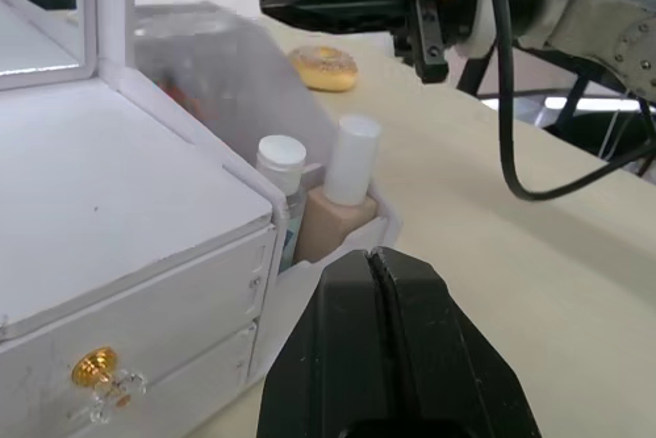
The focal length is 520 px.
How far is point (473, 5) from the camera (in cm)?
24.6
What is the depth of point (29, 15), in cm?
25.8
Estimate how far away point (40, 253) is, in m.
0.150
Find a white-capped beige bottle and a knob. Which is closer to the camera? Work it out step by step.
White-capped beige bottle: at (339, 205), depth ~ 28.9 cm
Knob: at (115, 386), depth ~ 16.6 cm
Compare the depths: 16.6 < 28.9
Closer to the camera: knob
